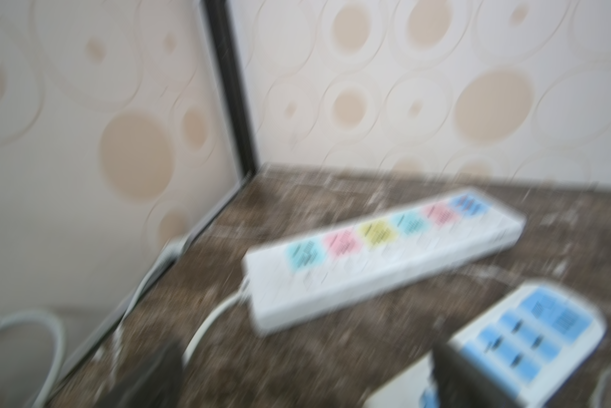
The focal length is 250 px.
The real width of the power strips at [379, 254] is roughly 8.0 cm.
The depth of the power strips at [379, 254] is 25.1 cm.
